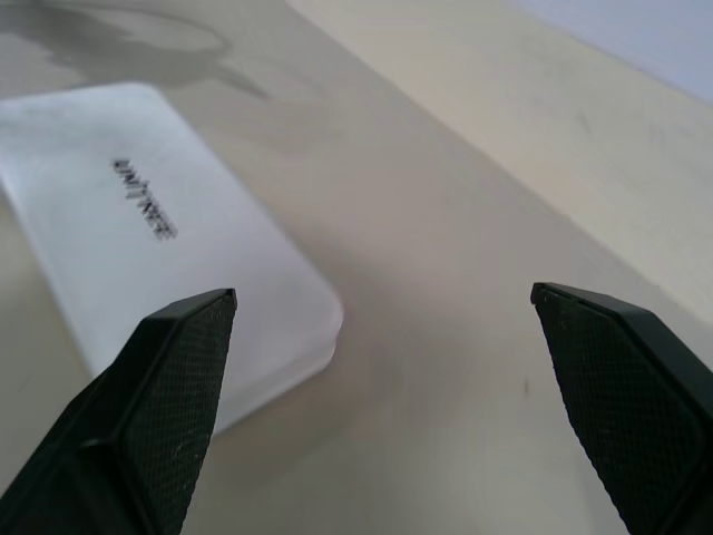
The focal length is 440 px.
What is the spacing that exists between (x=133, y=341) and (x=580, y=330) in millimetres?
80

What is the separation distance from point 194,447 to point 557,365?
7.4 centimetres

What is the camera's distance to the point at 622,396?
7.0cm

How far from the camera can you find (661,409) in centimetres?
6.2

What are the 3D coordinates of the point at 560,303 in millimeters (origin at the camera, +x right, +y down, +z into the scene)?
(44, 8, 90)

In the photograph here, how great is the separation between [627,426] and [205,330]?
7.5 cm

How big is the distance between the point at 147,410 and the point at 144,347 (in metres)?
0.011

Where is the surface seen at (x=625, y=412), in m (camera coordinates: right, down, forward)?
(0.045, 0.024, 0.069)

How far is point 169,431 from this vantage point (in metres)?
0.067

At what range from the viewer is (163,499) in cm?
6.4

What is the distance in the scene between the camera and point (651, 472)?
6.4 cm

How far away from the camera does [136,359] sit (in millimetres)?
65

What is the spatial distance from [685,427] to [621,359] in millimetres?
14

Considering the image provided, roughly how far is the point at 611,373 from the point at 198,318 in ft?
0.239

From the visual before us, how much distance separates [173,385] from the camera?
2.68 inches

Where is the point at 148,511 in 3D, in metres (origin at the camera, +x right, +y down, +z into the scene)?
(-0.028, 0.034, 0.061)

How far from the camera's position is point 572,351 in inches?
3.40

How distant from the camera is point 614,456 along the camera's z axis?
2.82 inches
